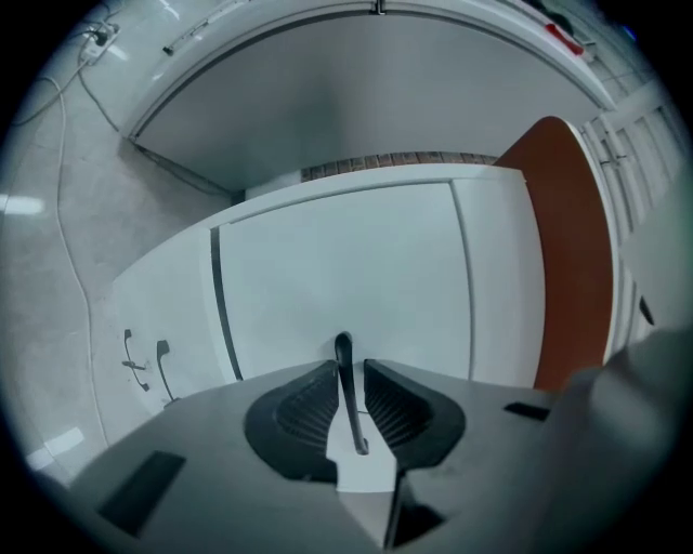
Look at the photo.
**For this image, is the point at (447, 183) less than 24cm away from the camera? Return a boolean.**
True

**The point at (421, 260) is it farther from camera than the point at (232, 396)? Return a boolean.**
True

**dist the point at (421, 260) to the point at (447, 183), in cm? Leave out the unit.**
7.2

